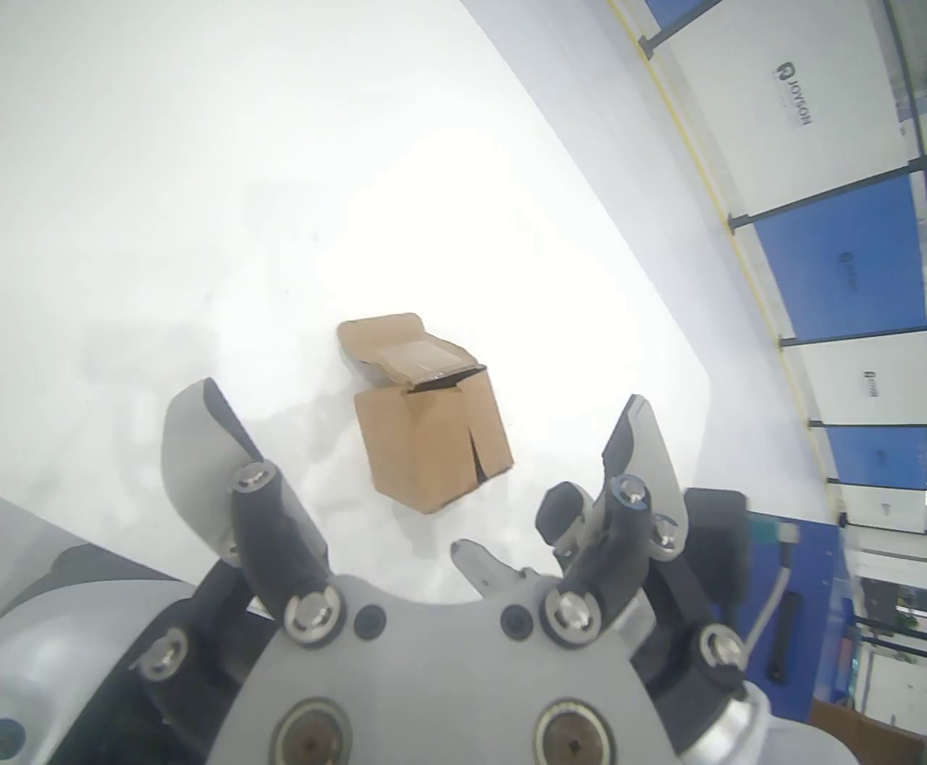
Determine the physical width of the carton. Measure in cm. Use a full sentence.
Width-wise, the carton comes in at 10.4 centimeters.
